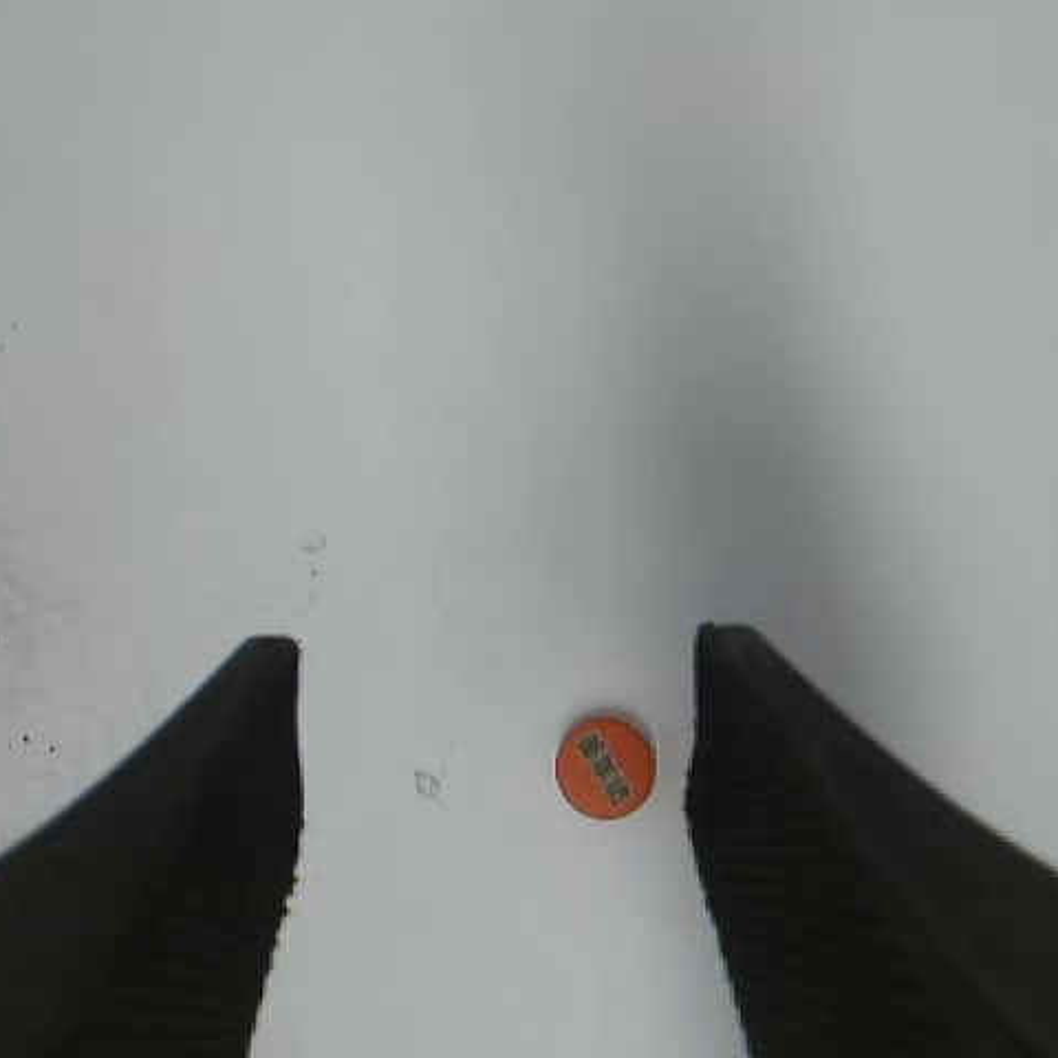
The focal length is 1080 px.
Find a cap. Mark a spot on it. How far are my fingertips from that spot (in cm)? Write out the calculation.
Where the fingertips would meet: at (497, 715), depth ≈ 12.1 cm
Cap: at (605, 763), depth ≈ 31.3 cm
Ahead = object depth − fingertip depth = 31.3 − 12.1 = 19.2 cm
Right of the fingertips ≈ 2.9 cm
Down from the fingertips ≈ 5.4 cm
Total distance = √(ahead² + right² + down²) = √(19.2² + 2.9² + 5.4²) = 20.2 cm
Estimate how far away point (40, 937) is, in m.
0.066
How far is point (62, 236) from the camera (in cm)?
37.9
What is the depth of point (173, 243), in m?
0.373
